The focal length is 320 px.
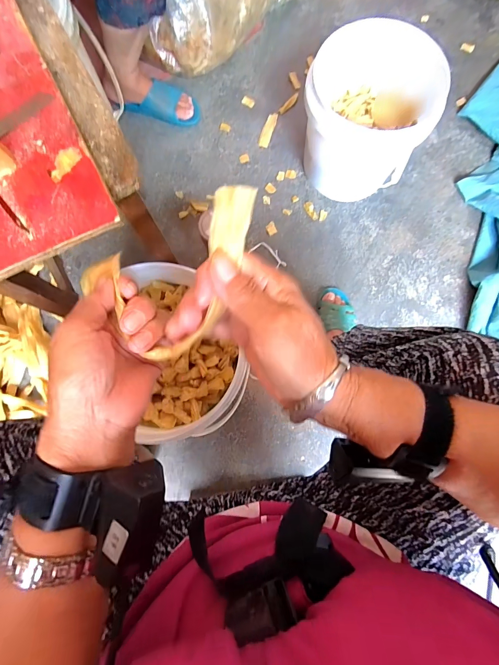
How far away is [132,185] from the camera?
320 mm

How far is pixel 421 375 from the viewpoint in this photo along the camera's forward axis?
31.1cm

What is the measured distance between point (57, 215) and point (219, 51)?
72.3 centimetres

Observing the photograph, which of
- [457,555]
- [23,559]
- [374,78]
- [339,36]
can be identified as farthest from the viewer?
[374,78]

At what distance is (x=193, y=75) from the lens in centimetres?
80.3

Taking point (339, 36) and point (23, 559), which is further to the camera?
point (339, 36)

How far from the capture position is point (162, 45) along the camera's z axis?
0.768 metres

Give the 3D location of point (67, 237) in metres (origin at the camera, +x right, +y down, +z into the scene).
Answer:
(-0.166, -0.086, 0.291)

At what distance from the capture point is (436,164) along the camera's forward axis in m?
0.788

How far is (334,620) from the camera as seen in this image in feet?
0.616

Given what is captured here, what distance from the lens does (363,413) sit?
0.202 meters

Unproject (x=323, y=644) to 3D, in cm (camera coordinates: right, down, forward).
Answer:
(4.0, 17.0, 17.5)

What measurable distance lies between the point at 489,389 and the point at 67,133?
17.45 inches

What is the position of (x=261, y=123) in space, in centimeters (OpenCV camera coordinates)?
(3.1, -52.9, 81.2)

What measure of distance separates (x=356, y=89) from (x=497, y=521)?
32.22 inches

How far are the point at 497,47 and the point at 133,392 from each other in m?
1.217

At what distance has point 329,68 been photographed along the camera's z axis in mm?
604

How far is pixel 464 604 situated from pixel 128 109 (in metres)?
1.058

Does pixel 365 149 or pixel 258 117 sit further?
pixel 258 117

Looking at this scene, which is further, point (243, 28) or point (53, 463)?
point (243, 28)

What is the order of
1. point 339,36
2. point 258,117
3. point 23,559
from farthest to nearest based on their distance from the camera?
point 258,117 → point 339,36 → point 23,559

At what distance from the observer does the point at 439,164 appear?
789 millimetres

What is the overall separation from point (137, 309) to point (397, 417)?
7.42 inches
